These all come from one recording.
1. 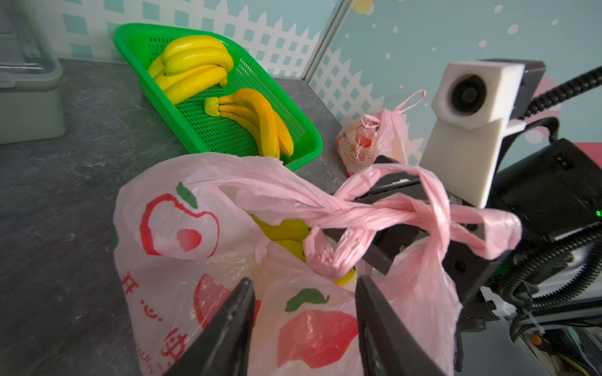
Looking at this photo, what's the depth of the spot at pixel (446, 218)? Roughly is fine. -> 10 cm.
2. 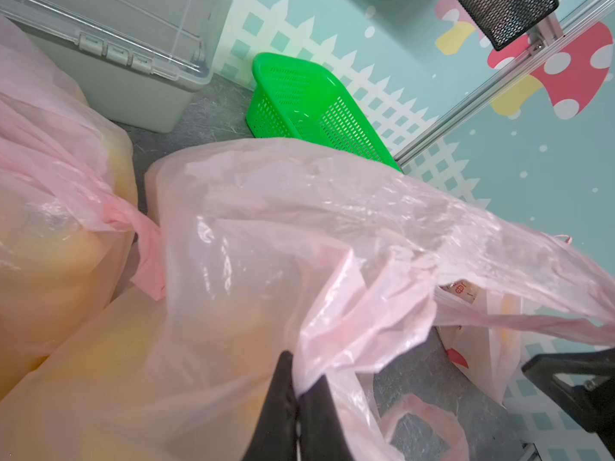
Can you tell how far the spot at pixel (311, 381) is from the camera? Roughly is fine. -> 8 cm.
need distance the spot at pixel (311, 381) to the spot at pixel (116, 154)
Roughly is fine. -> 15 cm.
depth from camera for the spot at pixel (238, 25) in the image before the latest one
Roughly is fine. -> 58 cm.
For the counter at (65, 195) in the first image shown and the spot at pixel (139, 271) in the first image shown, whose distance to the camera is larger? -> The counter at (65, 195) in the first image shown.
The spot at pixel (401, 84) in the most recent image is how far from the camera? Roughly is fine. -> 71 cm.
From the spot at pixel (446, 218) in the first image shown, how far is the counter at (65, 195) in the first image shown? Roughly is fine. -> 42 cm.
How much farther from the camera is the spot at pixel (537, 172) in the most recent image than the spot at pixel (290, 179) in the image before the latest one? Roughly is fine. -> 58 cm.
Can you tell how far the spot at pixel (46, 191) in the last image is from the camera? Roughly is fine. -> 11 cm.
